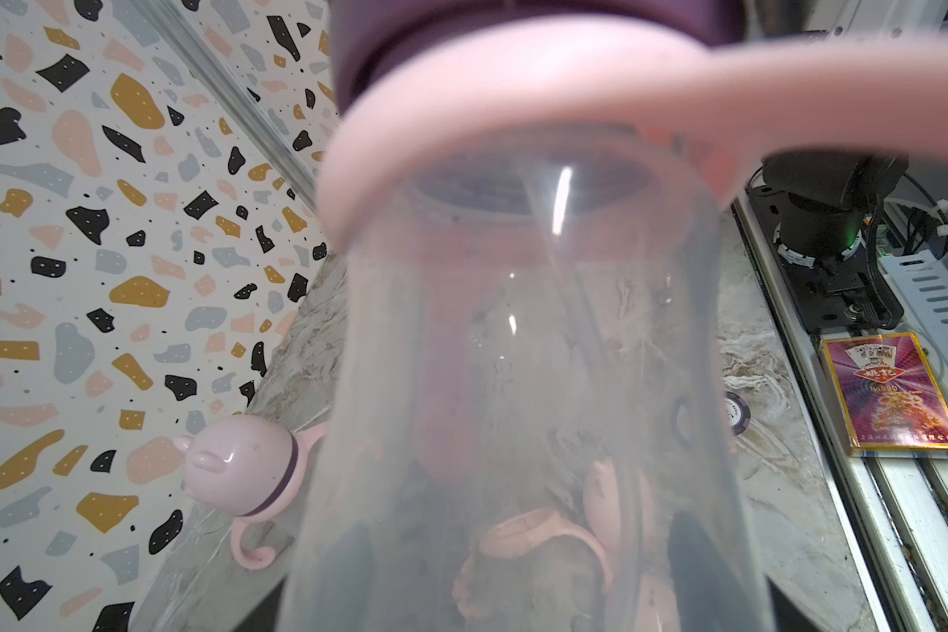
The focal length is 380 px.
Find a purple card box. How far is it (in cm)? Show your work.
Position in the image: (893, 398)
Opposite edges: (872, 336), (911, 451)
Apparent size = sqrt((911 - 872)^2 + (451 - 336)^2) = 121 px
True size: about 9.0 cm
Depth = focal length * true size / apparent size = 380 * 9.0 / 121 = 28.3 cm
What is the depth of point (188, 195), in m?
0.577
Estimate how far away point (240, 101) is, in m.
0.652
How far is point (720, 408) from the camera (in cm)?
32.4
